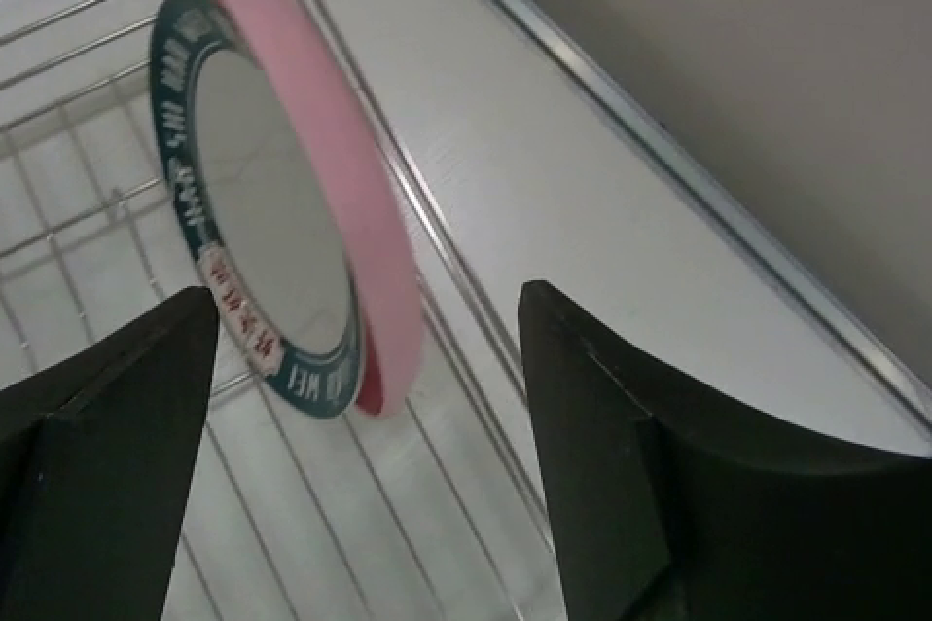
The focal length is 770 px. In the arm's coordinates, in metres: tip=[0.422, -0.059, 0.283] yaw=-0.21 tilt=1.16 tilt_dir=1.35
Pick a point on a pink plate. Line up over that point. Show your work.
Pink plate: at (283, 37)
Going straight down, the gripper lands at: (370, 346)
Offset right in the image ≈ -0.025 m
Offset up in the image ≈ 0.084 m
Image right, in the arm's axes = (cos(yaw), sin(yaw)) = (cos(-0.21), sin(-0.21)) = (0.978, -0.208)
Image up, in the arm's axes = (-sin(yaw), cos(yaw)) = (0.208, 0.978)
Move = offset right * image right + offset up * image up = -0.025 * (0.978, -0.208) + 0.084 * (0.208, 0.978) = (-0.007, 0.087) m
Goal = tip + move = (0.422, -0.059) + (-0.007, 0.087) = (0.415, 0.028) m
Distance to move = sqrt((-0.007)^2 + 0.087^2) = 0.087 m
Lined up before moving (within 0.02 m)? 0.087 >= 0.02, so no
